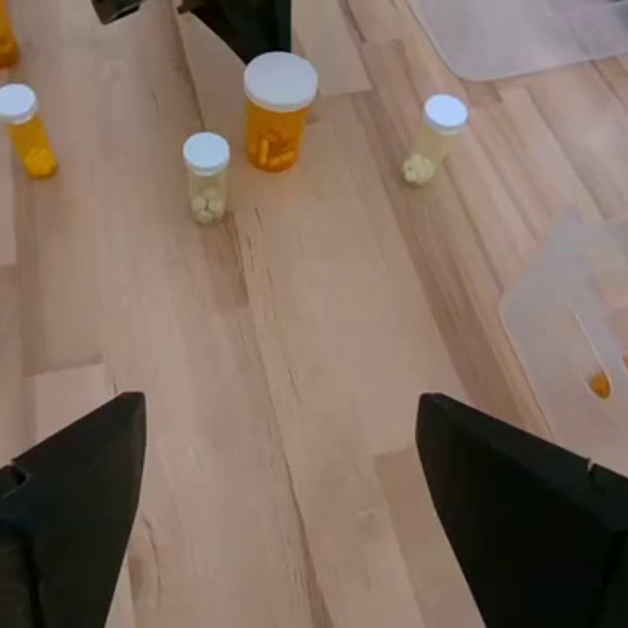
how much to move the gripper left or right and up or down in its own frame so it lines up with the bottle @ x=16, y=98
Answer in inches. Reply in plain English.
Aligning the claw with the bottle @ x=16, y=98 in the tool frame takes 5.6 in left and 2.4 in up.
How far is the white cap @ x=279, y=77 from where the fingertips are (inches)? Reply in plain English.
The separation between the fingertips and the white cap @ x=279, y=77 measures 11.6 in.
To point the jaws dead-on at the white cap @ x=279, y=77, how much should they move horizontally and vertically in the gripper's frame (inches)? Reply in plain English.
The sideways and vertical offset from the gripper's axis to the white cap @ x=279, y=77 is 0.6 in right and 2.9 in up.
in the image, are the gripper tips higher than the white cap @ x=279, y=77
No.
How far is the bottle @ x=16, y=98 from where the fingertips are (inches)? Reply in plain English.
The separation between the fingertips and the bottle @ x=16, y=98 measures 12.2 in.
